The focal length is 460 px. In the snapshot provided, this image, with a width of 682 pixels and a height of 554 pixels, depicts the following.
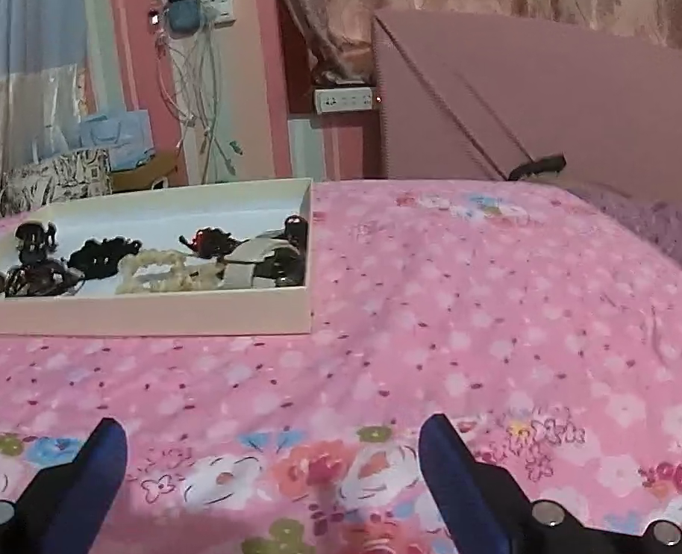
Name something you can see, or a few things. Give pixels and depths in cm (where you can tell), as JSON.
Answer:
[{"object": "cream bead bracelet", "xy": [161, 269]}, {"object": "shallow cream tray", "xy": [120, 319], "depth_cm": 27.5}]

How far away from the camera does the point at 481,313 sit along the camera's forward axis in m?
0.292

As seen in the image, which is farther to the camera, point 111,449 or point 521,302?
point 521,302

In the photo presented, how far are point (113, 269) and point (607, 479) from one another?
384 mm

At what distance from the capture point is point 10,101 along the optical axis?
71.9 cm

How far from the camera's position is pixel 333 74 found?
108.1 cm

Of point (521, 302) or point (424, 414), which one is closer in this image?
point (424, 414)

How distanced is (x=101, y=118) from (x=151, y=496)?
1.113 metres

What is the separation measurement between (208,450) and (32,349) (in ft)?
0.566

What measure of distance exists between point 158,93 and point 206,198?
0.788m

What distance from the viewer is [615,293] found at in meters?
0.309

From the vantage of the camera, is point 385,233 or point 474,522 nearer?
point 474,522

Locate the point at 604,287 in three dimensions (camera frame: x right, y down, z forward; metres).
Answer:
(0.206, 0.006, 0.315)

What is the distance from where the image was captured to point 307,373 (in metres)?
0.247

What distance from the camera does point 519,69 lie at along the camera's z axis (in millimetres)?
997

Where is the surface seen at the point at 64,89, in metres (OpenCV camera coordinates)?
(-0.725, -0.524, 1.007)

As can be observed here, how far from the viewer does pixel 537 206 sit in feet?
1.569

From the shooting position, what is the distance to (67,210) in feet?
1.543
